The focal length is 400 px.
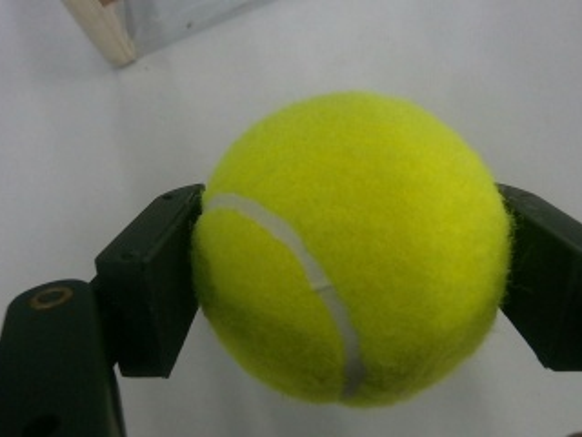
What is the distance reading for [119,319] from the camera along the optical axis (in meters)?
0.07

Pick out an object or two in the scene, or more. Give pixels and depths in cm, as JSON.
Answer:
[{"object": "tennis ball", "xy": [351, 246], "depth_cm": 6.9}]

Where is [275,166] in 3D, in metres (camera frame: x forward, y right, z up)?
(0.076, -0.003, 0.010)

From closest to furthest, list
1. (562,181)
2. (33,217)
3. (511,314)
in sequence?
1. (511,314)
2. (562,181)
3. (33,217)

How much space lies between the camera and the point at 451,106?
0.15 meters

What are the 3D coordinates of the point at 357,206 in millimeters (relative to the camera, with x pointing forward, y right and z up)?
(70, 12, 2)

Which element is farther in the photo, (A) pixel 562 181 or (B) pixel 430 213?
(A) pixel 562 181

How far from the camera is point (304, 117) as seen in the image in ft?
0.27

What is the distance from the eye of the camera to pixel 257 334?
0.251 feet

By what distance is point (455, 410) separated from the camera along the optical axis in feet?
0.46

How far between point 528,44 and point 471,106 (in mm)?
32

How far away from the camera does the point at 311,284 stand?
7.1 cm

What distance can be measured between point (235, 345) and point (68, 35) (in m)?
0.16

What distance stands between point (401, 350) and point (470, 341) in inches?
0.65

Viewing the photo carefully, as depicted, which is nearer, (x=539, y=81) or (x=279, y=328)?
(x=279, y=328)

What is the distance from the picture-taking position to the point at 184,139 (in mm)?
164

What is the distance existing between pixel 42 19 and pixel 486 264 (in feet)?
0.66

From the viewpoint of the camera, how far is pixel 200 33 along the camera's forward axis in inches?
6.54
